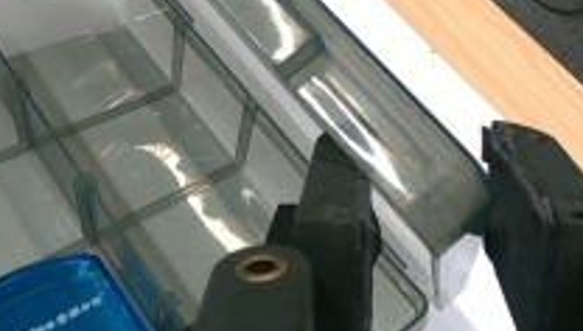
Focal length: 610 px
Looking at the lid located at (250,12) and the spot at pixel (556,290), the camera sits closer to the spot at pixel (556,290).
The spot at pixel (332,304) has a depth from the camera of 0.079 meters.
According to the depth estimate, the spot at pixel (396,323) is 0.190 meters from the camera.
